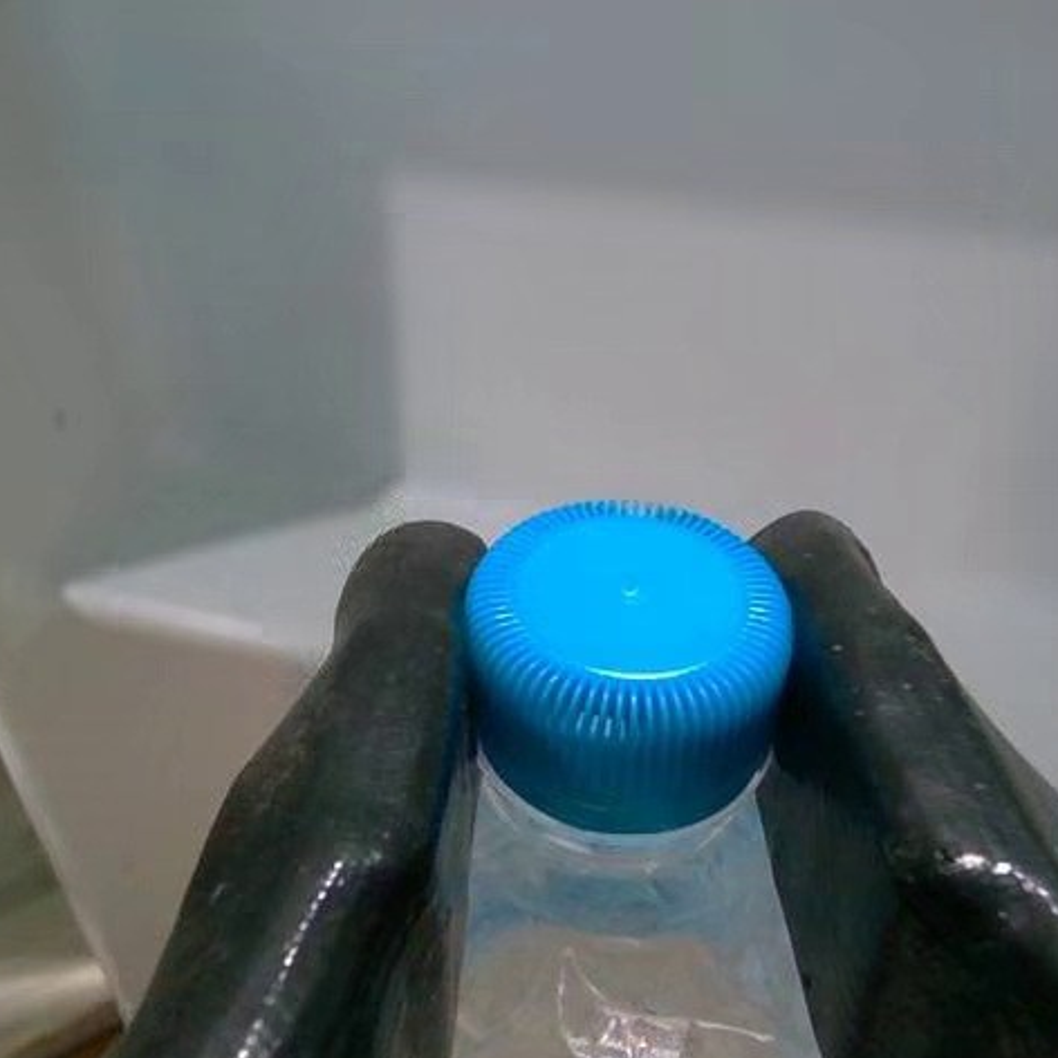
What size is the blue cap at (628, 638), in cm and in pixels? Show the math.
Physical size ≈ 3.2 cm
Endpoints: (628, 503), (628, 832)
Size in pixels = 832 − 503 = 329 px
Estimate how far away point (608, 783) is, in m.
0.074
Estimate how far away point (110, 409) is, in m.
0.258
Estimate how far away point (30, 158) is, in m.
0.224
